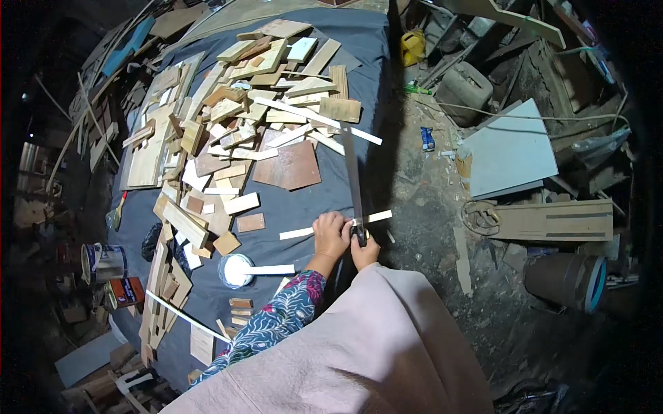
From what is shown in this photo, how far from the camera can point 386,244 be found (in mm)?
1209

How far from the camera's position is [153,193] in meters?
0.65

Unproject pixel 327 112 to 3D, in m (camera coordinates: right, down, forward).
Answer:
(0.010, -0.257, 0.522)

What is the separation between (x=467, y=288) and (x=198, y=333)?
148.7 centimetres

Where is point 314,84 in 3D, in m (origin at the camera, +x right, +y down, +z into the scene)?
(-0.025, -0.346, 0.519)

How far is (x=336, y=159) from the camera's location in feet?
1.72

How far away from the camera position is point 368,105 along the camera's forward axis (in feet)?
1.76

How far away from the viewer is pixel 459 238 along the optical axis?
112.6cm

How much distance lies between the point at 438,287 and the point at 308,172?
1.15 m

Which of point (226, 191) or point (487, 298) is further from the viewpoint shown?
point (487, 298)

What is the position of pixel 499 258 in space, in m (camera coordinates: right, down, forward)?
(1.207, 0.344, 1.056)

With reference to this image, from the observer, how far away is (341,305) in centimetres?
36.8

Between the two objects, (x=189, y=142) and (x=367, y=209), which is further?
(x=367, y=209)

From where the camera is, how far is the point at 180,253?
22.42 inches

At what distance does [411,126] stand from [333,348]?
1.36m

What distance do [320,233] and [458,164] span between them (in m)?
1.11

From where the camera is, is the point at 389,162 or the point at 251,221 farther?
the point at 389,162

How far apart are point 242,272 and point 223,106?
47.4 cm

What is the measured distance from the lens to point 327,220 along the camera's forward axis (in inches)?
19.02

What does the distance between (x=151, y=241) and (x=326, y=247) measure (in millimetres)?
640

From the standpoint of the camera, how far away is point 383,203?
1.20 m
